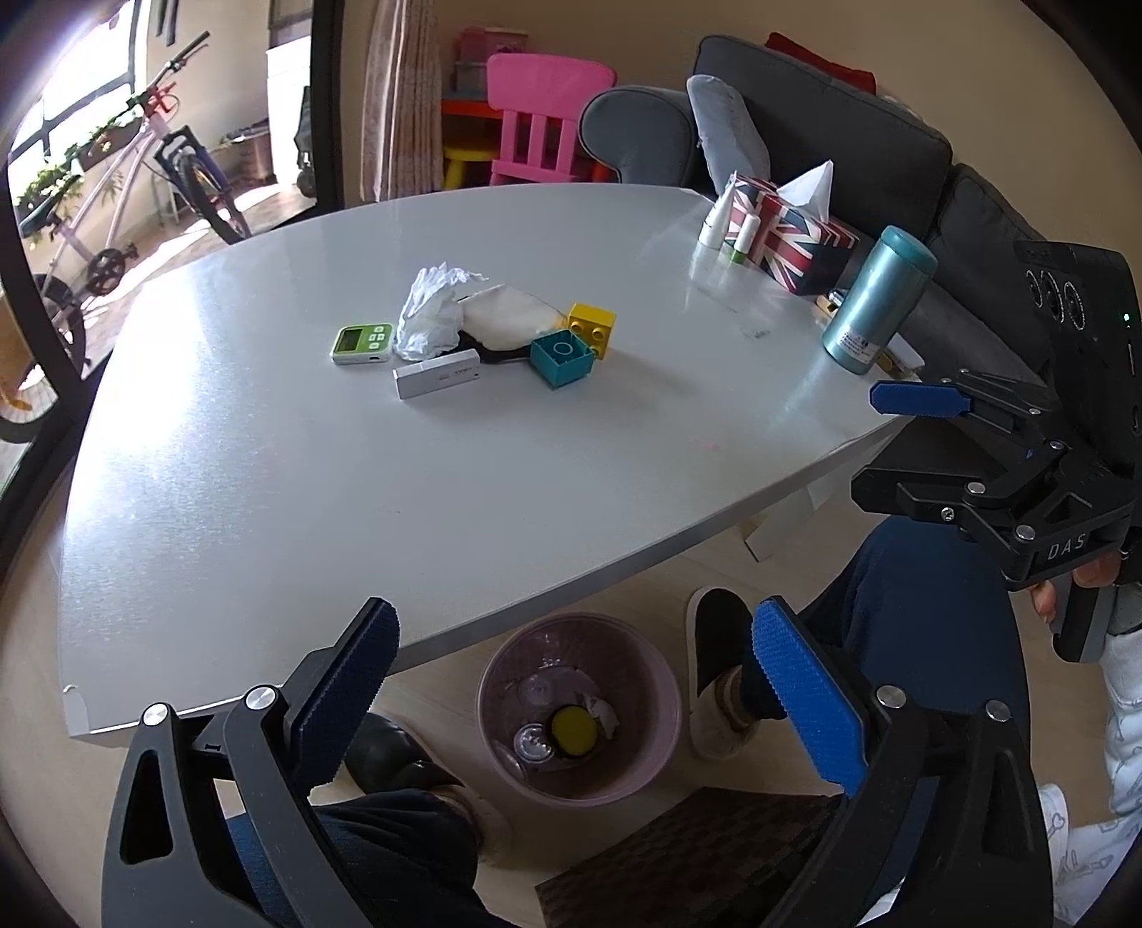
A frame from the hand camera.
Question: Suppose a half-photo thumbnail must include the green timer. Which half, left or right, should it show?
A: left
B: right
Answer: A: left

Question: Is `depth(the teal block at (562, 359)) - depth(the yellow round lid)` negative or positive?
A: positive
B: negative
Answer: B: negative

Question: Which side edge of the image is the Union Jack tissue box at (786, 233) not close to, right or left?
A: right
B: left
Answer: B: left

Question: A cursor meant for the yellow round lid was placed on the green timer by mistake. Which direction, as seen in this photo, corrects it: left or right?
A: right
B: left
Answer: A: right

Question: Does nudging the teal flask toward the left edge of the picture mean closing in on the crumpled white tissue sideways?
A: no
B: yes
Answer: B: yes

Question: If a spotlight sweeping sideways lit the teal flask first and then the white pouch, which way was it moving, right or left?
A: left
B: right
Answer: A: left

